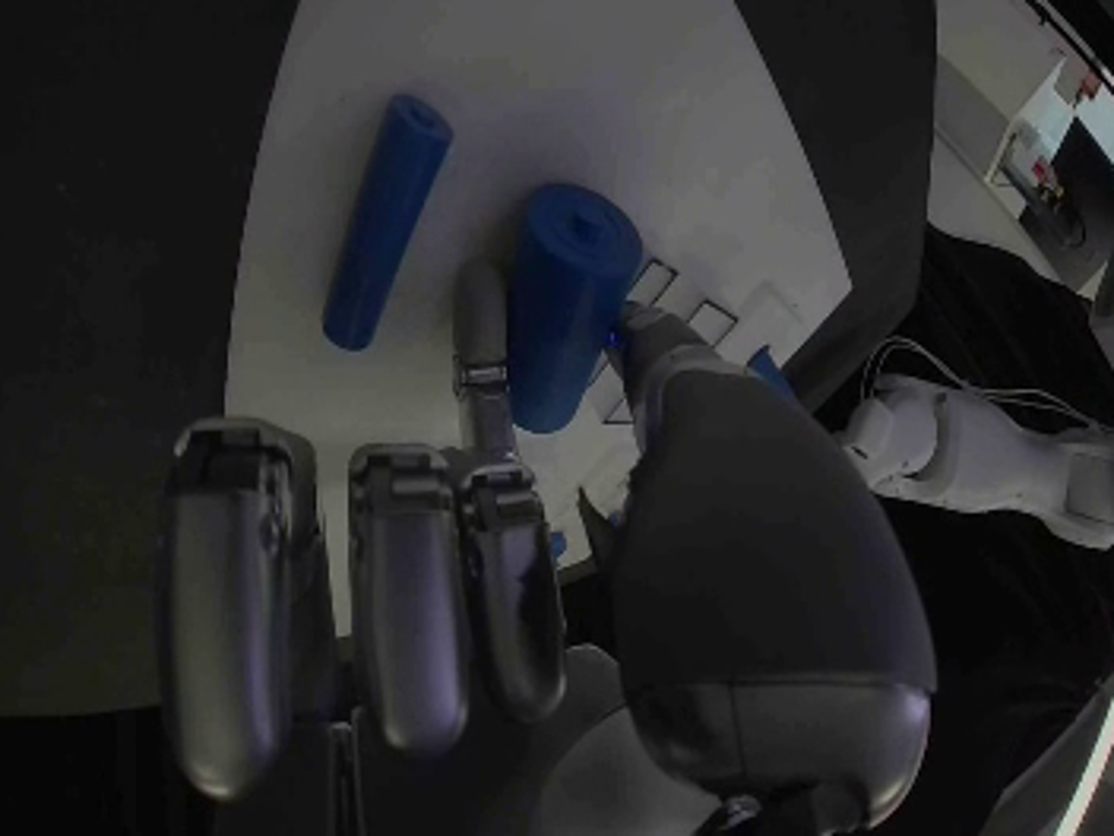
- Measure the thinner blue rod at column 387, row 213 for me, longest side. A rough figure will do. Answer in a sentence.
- I'd guess 0.05 m.
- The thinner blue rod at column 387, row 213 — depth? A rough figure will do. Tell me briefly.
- Roughly 0.08 m.
